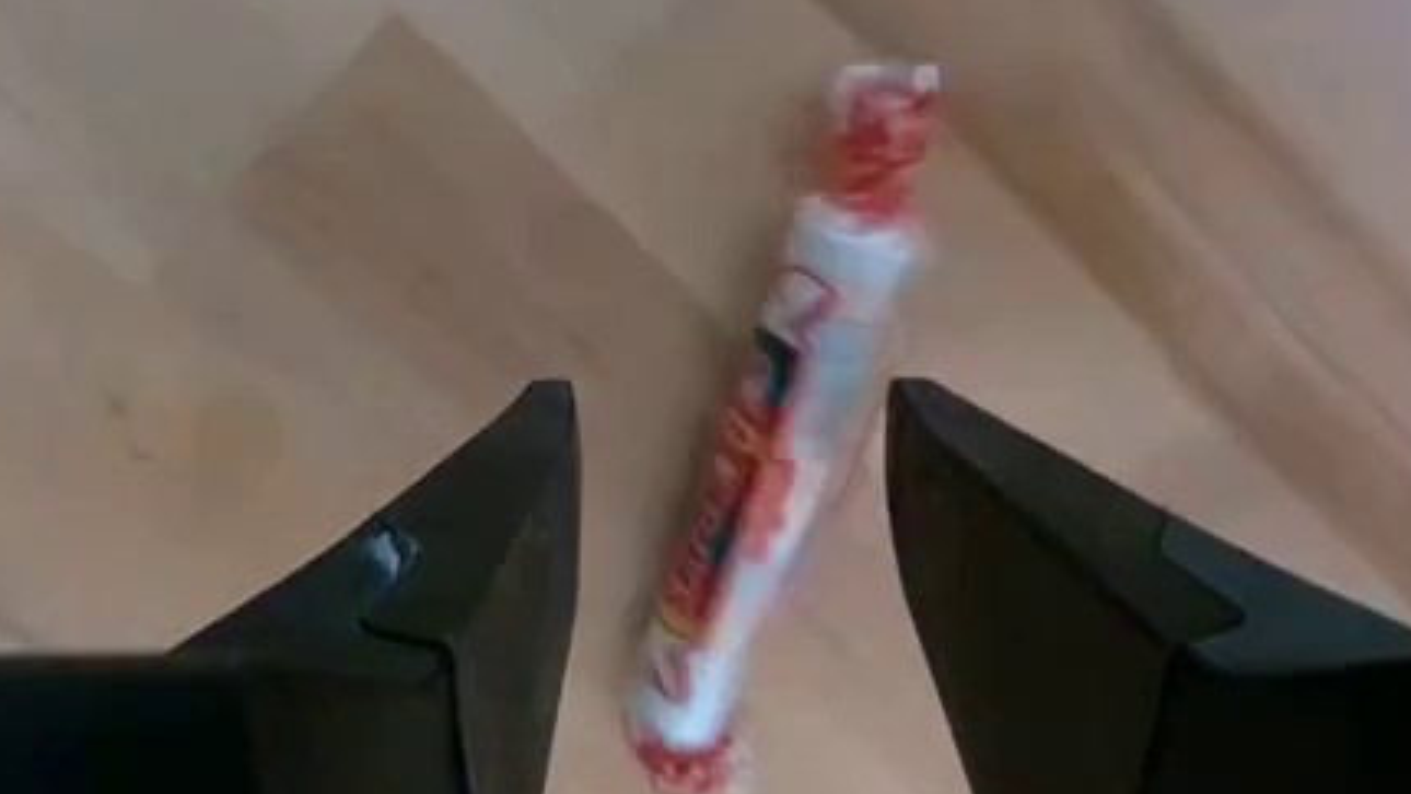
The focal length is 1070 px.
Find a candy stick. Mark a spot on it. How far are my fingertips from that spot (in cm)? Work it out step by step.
Where the fingertips would meet: pixel (761, 438), depth ≈ 10.9 cm
Candy stick: pixel (769, 460), depth ≈ 11.6 cm
Forward = object depth - fingertip depth = 11.6 - 10.9 = 0.7 cm
Right of the fingertips ≈ 0.2 cm
Down from the fingertips ≈ 0.4 cm
Straight-line distance = sqrt(forward^2 + right^2 + down^2) = sqrt(0.7^2 + 0.2^2 + 0.4^2) = 0.8 cm
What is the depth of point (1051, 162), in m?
0.12
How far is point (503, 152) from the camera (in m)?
0.12
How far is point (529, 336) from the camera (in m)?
0.12
